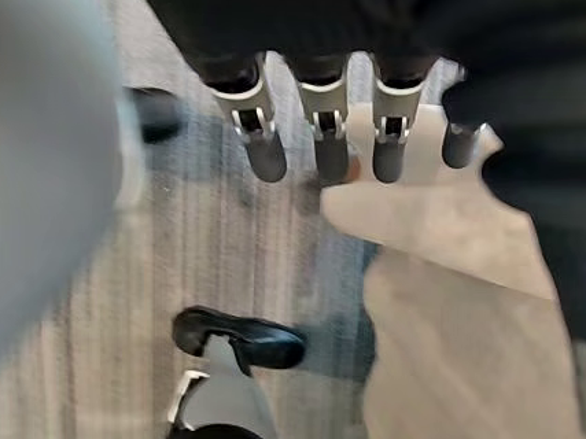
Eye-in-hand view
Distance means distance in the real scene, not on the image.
Input: how far away is the spot at pixel (x=213, y=161) from the spot at pixel (x=323, y=364)
Output: 35.4 cm.
Input: how far away is the spot at pixel (x=54, y=170) from the spot at pixel (x=4, y=18)
Output: 4.5 cm.
Input: how far away is the spot at pixel (x=379, y=51) from the spot at pixel (x=578, y=216)
Output: 5.2 cm.
Input: What distance is the spot at pixel (x=578, y=216) from the camera at?
Output: 5.8 cm.
Input: Check the photo: how much farther is the spot at pixel (x=323, y=364) than the spot at pixel (x=4, y=18)?
Output: 53.8 cm.
